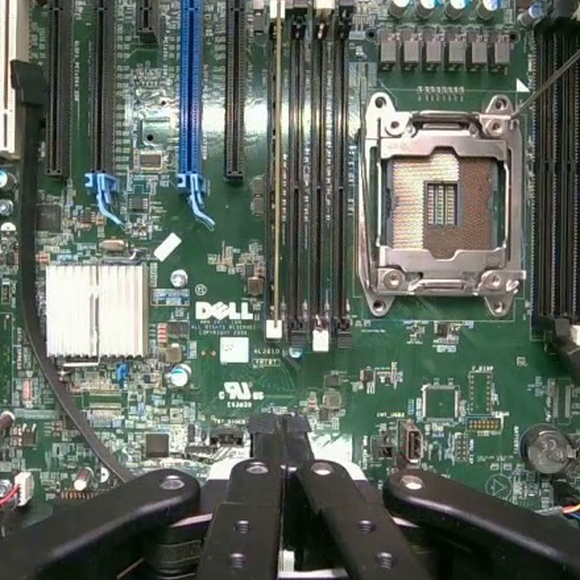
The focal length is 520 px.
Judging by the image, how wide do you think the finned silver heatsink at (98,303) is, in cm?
4.6 cm wide.
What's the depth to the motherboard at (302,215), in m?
The motherboard at (302,215) sits about 0.240 m away.
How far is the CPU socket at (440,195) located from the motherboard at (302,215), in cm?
6.5 cm or so.
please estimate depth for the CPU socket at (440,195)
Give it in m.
Roughly 0.240 m from the viewpoint.
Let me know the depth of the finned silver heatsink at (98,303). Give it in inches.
Depth: 9.2 in.
